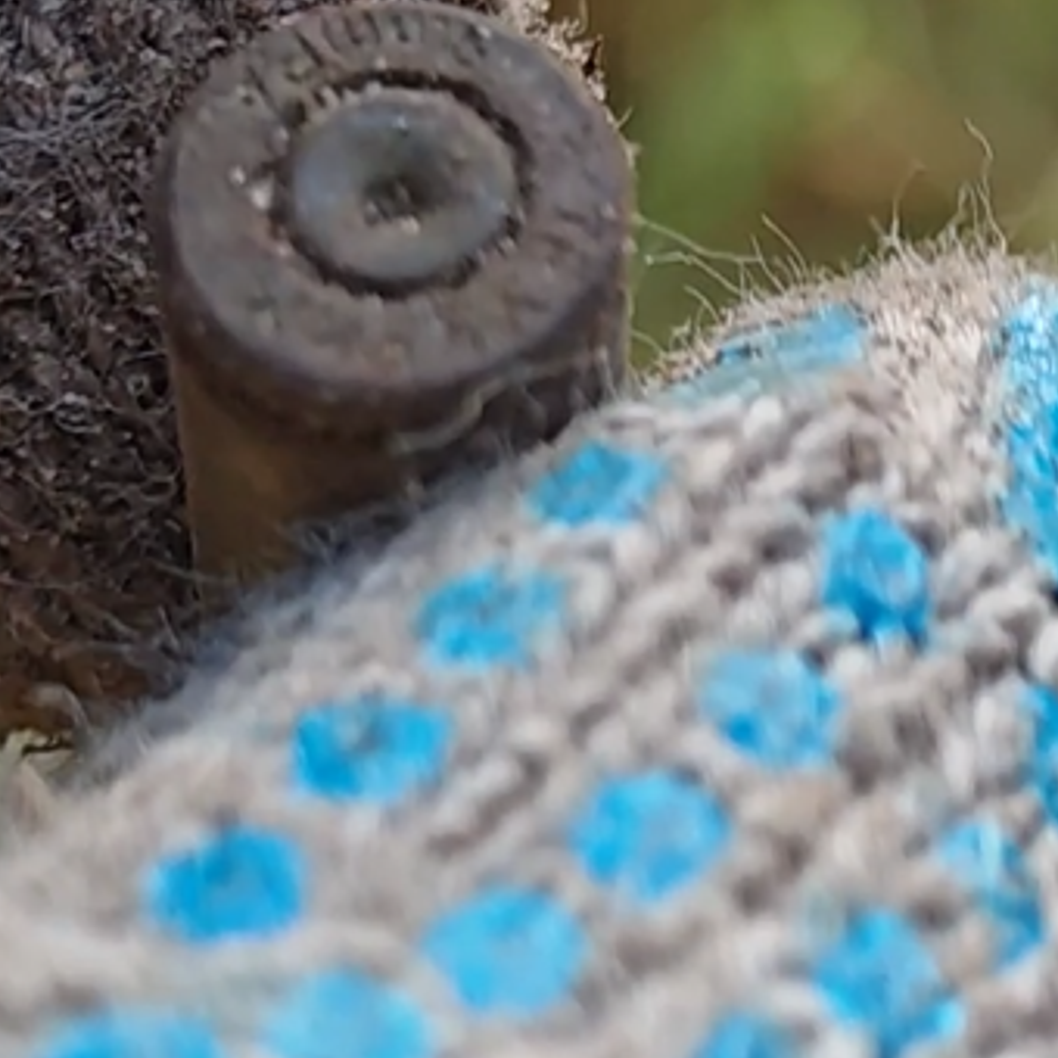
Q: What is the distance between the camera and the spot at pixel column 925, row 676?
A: about 3.8 inches
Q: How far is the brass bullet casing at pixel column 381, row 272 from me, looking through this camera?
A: about 3.9 inches
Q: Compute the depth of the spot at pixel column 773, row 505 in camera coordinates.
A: about 3.9 inches
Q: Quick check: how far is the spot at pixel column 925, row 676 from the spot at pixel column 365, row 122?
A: about 0.7 inches
